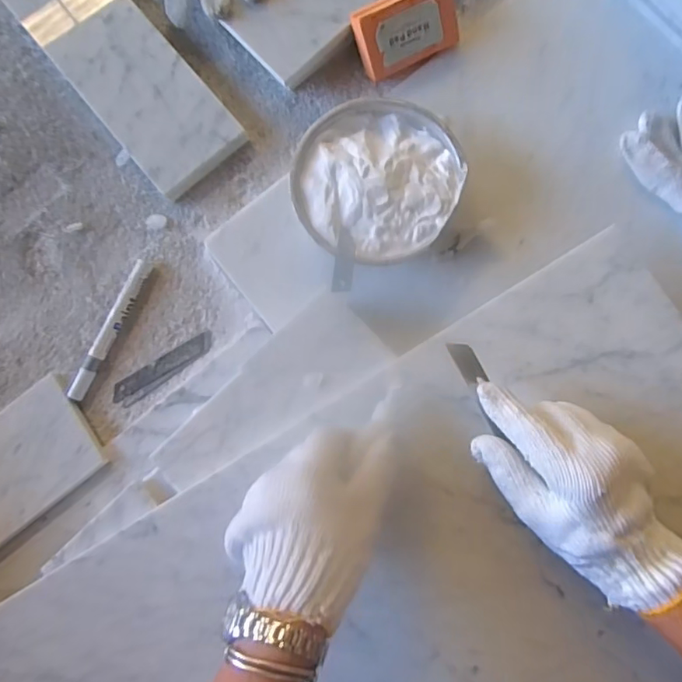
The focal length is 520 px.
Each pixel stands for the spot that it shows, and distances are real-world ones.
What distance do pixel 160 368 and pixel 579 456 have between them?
36.6cm

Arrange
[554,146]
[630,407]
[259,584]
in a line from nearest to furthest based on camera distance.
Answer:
[259,584] < [630,407] < [554,146]

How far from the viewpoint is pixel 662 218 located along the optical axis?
0.462 meters

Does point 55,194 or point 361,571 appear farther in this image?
point 55,194

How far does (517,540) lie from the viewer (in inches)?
15.98

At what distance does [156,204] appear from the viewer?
51.4cm

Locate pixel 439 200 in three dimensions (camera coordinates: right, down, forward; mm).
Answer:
(84, -120, 434)

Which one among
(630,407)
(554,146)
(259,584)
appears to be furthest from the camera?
(554,146)

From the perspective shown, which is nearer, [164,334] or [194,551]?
[194,551]

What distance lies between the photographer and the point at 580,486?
1.104 feet

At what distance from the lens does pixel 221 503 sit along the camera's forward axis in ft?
1.369

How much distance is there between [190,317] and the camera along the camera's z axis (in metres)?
0.502

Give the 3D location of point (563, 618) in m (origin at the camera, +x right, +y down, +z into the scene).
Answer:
(0.163, 0.202, 0.395)

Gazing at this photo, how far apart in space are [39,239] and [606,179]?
0.552 metres

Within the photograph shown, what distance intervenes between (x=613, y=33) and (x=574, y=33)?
37 mm

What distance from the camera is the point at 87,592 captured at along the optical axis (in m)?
0.415

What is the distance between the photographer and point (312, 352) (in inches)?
16.95

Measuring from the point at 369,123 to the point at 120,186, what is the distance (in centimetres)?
25.8

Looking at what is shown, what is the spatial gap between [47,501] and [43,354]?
13.5 cm

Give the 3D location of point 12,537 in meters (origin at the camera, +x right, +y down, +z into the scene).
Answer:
(-0.290, 0.172, 0.479)

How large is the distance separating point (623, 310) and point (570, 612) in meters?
0.229

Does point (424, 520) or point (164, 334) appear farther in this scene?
point (164, 334)

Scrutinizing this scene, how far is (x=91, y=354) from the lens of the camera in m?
0.493
